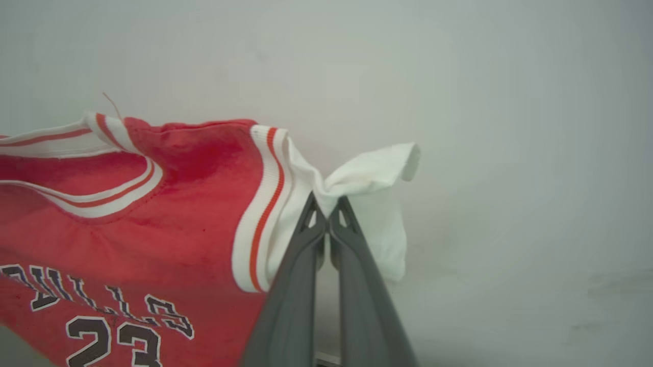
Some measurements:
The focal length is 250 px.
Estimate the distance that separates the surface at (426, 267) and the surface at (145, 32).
0.410 meters
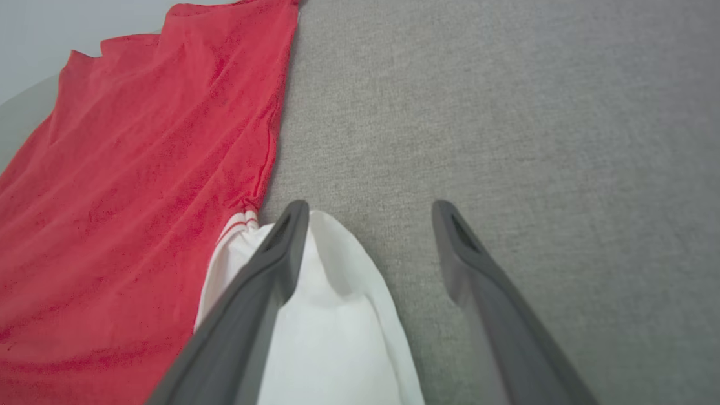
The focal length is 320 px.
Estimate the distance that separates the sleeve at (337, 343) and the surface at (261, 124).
0.145 meters
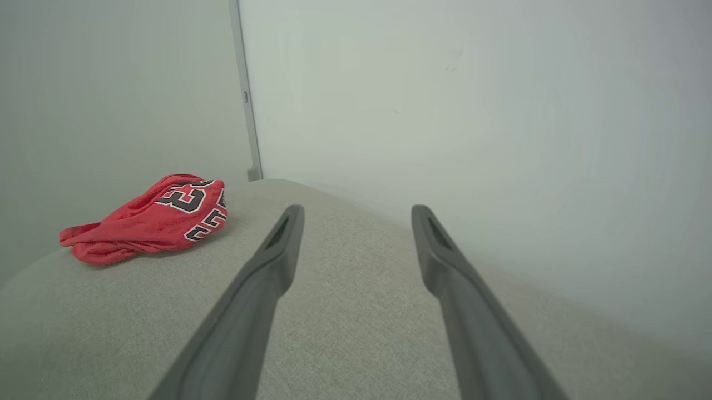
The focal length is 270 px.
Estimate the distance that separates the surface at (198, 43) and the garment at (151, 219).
0.692 meters
